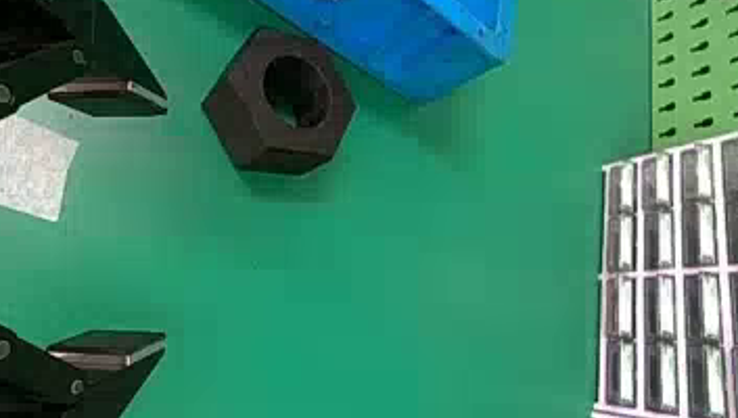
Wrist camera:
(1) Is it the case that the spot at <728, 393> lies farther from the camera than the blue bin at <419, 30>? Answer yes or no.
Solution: Yes.
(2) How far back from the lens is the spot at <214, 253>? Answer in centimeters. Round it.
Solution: 30 cm.
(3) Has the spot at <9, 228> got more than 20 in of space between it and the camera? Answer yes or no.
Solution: No.
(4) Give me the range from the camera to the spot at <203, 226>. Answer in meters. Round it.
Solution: 0.29 m.
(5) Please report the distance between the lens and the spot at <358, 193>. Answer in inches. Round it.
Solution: 15 in.
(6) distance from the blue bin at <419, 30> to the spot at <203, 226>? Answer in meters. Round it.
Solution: 0.22 m.
